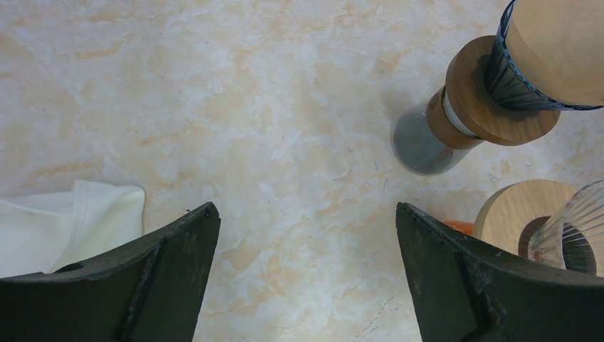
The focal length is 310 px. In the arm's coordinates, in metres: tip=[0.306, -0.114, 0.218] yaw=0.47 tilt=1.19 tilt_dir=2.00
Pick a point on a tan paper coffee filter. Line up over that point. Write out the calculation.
Tan paper coffee filter: pixel (554, 39)
Spot straight below the gripper: (290, 246)
Offset right in the image ≈ 0.139 m
Offset up in the image ≈ 0.095 m
Image right, in the arm's axes = (cos(yaw), sin(yaw)) = (cos(0.47), sin(0.47)) = (0.892, 0.453)
Image up, in the arm's axes = (-sin(yaw), cos(yaw)) = (-0.453, 0.892)
Move = offset right * image right + offset up * image up = 0.139 * (0.892, 0.453) + 0.095 * (-0.453, 0.892) = (0.081, 0.148) m
Goal = tip + move = (0.306, -0.114) + (0.081, 0.148) = (0.387, 0.034) m
Distance to move = sqrt(0.081^2 + 0.148^2) = 0.169 m
Lined up before moving (within 0.02 m)? 0.169 >= 0.02, so no
